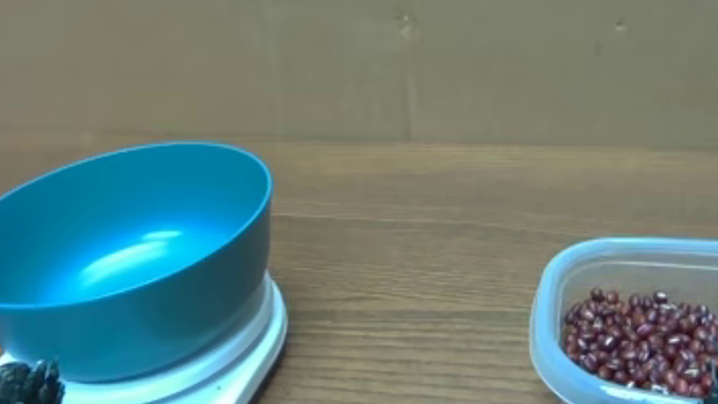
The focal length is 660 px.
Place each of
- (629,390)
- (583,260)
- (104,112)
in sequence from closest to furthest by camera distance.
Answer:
1. (629,390)
2. (583,260)
3. (104,112)

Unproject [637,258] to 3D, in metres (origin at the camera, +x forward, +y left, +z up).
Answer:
(0.325, -0.140, -0.028)

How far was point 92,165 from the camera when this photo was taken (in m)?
0.42

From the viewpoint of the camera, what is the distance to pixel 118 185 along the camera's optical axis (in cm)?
42.7

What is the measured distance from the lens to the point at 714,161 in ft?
1.84

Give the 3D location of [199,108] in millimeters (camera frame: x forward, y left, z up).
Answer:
(729, 175, 103)

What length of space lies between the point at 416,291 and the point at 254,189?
13.0 cm

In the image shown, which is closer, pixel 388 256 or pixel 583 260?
pixel 583 260

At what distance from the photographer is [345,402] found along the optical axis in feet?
1.18

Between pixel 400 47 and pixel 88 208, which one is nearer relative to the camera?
pixel 88 208

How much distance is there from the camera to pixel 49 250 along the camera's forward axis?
0.40m

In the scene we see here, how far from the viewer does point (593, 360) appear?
0.994ft

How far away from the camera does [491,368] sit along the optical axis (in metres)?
0.37

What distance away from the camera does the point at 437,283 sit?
444 millimetres

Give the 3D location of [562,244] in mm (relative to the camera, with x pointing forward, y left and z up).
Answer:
(470, -147, -30)

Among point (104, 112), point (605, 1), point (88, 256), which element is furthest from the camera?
point (104, 112)

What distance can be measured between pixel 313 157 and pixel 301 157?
1.3 centimetres

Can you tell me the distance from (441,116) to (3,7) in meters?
0.52

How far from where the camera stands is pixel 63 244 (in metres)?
0.41

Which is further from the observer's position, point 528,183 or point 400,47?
point 400,47

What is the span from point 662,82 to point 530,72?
0.373 feet

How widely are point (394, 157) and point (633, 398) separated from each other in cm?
41.5

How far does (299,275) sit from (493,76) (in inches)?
10.71
